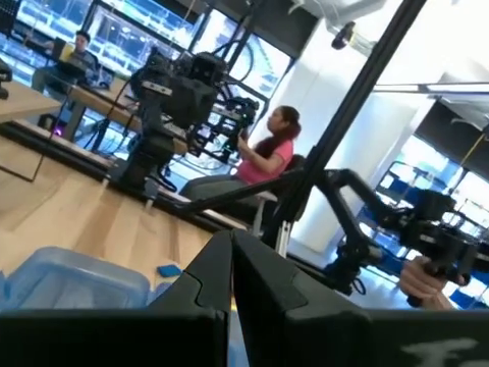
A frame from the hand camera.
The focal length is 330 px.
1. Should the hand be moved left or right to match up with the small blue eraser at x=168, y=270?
I'm going with left.
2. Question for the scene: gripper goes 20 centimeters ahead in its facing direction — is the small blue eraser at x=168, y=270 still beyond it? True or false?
True
